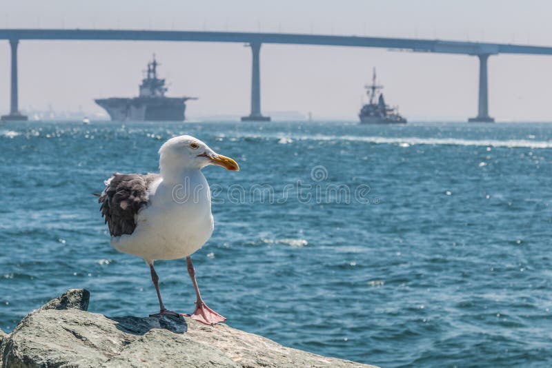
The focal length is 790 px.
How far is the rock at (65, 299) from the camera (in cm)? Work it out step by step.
Opposite edges: (39, 308), (87, 309)
Real size ≈ 28.9 cm
Size in the image = √((87 - 39)² + (309 - 308)²) = 48 px
Depth = focal length · real size / size in the image = 790 · 28.9 / 48 = 475.6 cm
